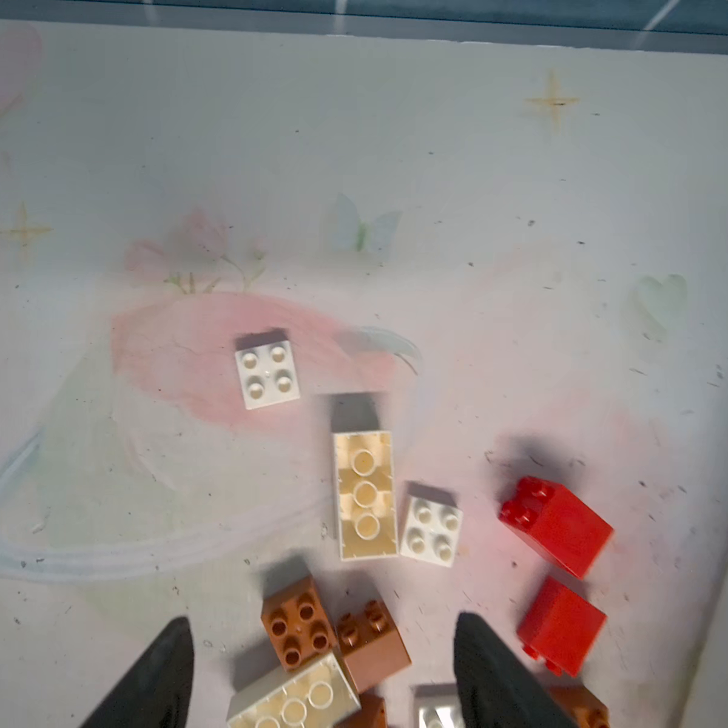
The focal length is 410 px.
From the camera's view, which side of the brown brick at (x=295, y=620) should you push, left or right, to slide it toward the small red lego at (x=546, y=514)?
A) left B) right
A
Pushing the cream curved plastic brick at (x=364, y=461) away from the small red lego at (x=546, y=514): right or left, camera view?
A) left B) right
A
